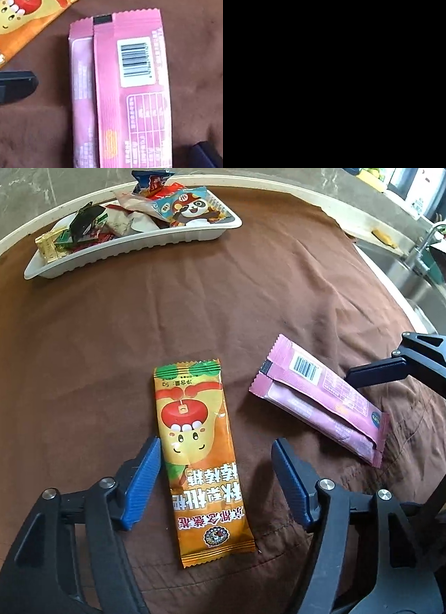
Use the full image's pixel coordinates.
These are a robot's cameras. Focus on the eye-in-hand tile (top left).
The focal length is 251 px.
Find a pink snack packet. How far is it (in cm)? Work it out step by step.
Pixel: (124, 129)
Opposite edges: (73, 138), (171, 133)
Size in pixels = √((171 − 73)² + (138 − 133)²) = 98 px
Actual size ≈ 4.4 cm
Depth = focal length × actual size / size in pixels = 251 × 4.4 / 98 = 11.3 cm
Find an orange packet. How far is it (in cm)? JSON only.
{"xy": [9, 26], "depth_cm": 14.5}
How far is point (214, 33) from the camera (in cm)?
12.5
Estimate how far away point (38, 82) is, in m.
0.128
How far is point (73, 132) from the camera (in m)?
0.114
